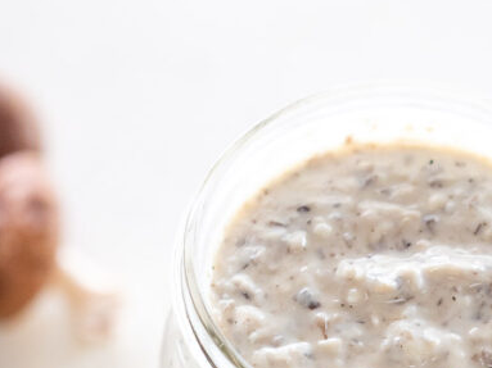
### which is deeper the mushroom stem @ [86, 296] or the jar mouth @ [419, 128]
the mushroom stem

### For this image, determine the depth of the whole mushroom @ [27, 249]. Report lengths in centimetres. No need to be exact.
62 cm

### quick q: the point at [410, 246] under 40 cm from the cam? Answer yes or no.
no

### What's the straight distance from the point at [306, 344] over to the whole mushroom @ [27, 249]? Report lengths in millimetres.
169 mm

